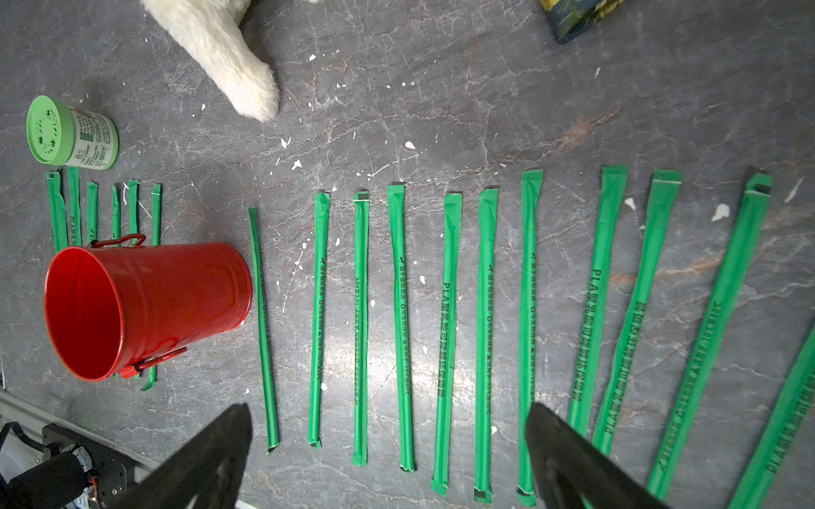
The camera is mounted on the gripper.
The green-lidded jar lies roughly 44.4 cm from the fingertips.
